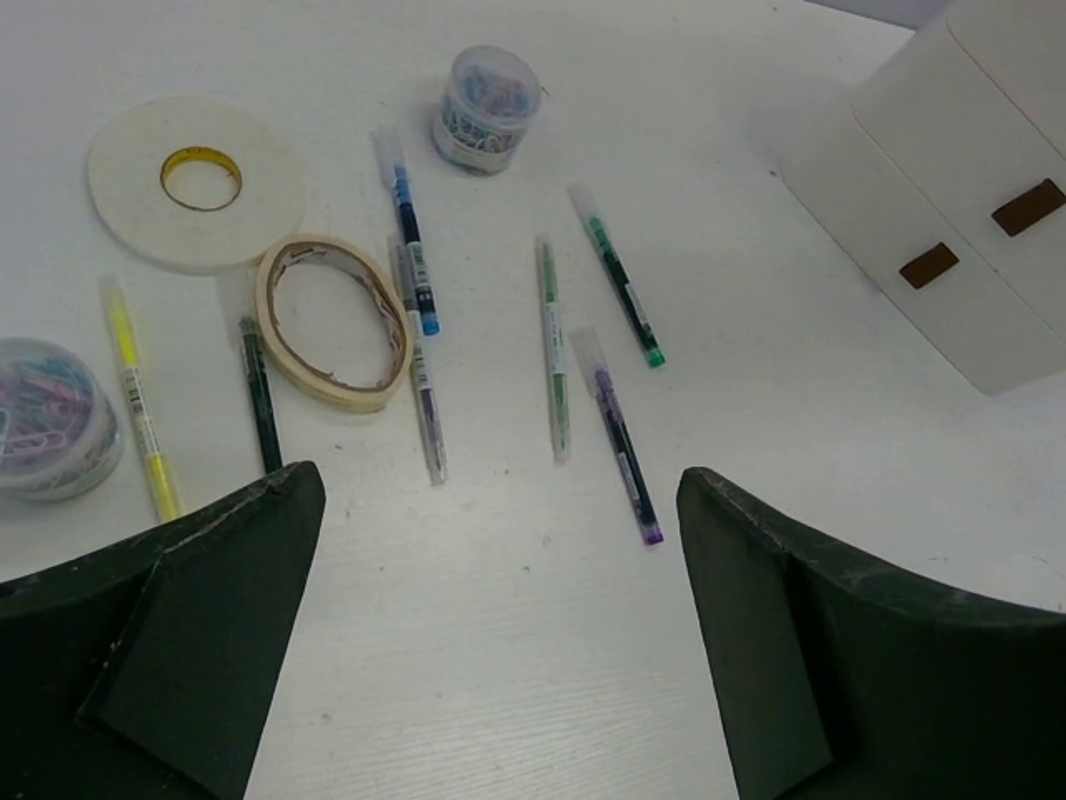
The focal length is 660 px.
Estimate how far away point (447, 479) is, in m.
0.36
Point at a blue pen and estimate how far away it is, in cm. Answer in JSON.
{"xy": [387, 137], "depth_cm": 42.0}
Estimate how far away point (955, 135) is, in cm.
44.1
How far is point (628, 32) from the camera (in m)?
0.54
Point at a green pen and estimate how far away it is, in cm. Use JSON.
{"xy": [545, 262], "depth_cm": 42.8}
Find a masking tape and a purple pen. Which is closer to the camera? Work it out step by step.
Masking tape: at (293, 250), depth: about 36.2 cm
Purple pen: at (587, 342), depth: about 42.0 cm
Comparison: 36.2 < 42.0
Closer to the camera: masking tape
